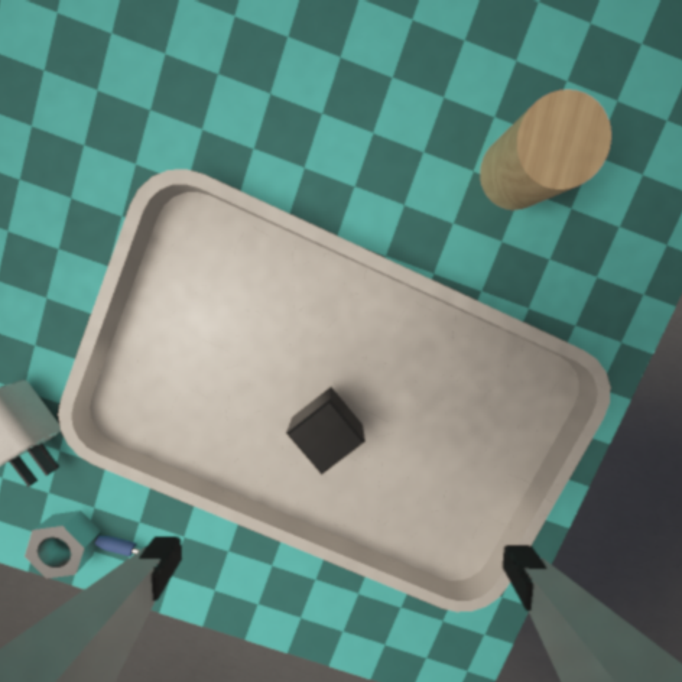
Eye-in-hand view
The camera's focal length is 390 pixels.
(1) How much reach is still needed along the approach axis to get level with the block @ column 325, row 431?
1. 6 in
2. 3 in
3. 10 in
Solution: 2
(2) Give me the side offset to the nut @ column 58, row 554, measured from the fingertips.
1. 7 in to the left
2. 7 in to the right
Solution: 1
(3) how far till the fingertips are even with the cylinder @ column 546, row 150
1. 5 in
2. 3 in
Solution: 2
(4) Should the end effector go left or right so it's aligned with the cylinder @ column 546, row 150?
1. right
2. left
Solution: 1
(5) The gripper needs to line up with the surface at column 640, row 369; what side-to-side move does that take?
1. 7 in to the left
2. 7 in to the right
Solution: 2
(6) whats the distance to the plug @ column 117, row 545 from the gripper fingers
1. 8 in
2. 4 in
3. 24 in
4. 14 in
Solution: 1
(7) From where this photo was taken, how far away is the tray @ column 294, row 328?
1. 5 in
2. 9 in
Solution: 2
